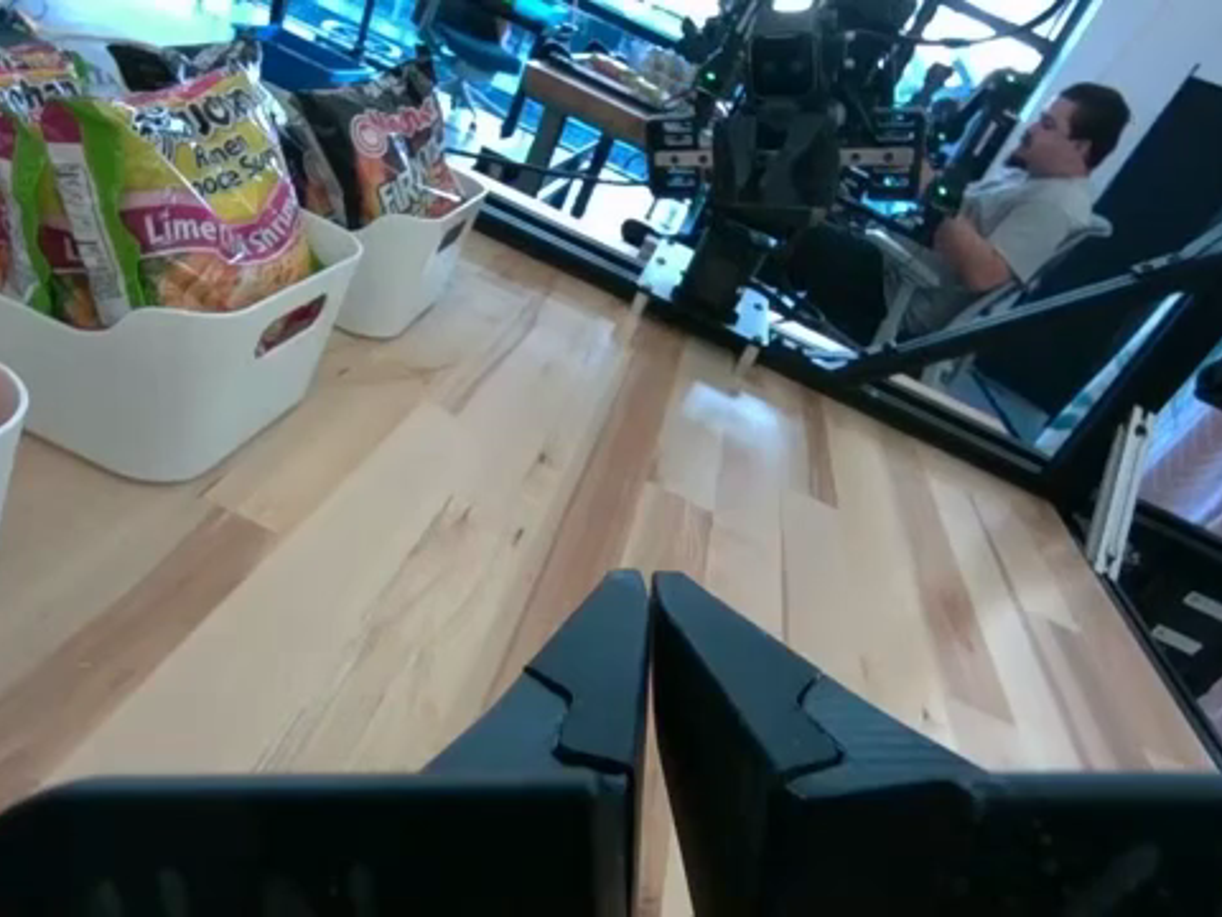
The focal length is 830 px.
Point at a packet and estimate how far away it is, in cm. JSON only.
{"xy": [169, 164], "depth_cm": 28.2}
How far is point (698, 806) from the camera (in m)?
0.080
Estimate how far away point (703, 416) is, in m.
0.598
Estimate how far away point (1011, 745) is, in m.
0.404
